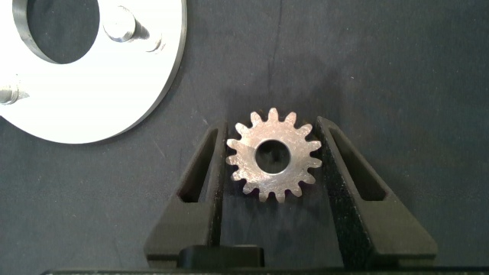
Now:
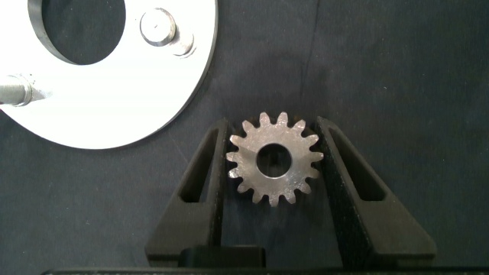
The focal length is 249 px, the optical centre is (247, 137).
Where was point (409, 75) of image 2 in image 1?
[375, 64]
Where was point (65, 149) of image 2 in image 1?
[51, 144]
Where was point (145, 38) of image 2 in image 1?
[108, 35]
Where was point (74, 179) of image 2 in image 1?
[61, 173]
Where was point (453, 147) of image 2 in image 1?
[424, 136]
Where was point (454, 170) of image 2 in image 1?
[427, 160]
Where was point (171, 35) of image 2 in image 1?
[132, 31]
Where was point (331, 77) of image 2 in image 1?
[298, 68]
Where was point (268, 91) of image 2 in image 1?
[237, 84]
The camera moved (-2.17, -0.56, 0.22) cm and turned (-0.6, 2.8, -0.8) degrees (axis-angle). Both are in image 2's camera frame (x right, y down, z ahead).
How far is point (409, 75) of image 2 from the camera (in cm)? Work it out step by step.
Same point in image 1: (375, 64)
Lens distortion: small
Corrected for the turn = (375, 64) rotated by (0.6, -2.8, 0.8) degrees = (361, 65)
Disparity in x = 361 - 409 = -48 px
Pixels from centre = 361 - 247 = 114 px
Depth = (focal length · move right - pixels from centre · move ahead) / disparity = (249 · (-2.17) - 114 · 0.22) / (-48) = (-540.33 - 25.08) / (-48) = -565.41 / (-48) = 11.8 cm
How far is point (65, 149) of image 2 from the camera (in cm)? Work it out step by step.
Same point in image 1: (51, 144)
Lens distortion: small
Corrected for the turn = (51, 144) rotated by (0.6, -2.8, 0.8) degrees = (30, 139)
Disparity in x = 30 - 65 = -35 px
Pixels from centre = 30 - 247 = -217 px
Depth = (focal length · move right - pixels from centre · move ahead) / disparity = (249 · (-2.17) - (-217) · 0.22) / (-35) = (-540.33 - (-47.74)) / (-35) = -492.59 / (-35) = 14.1 cm
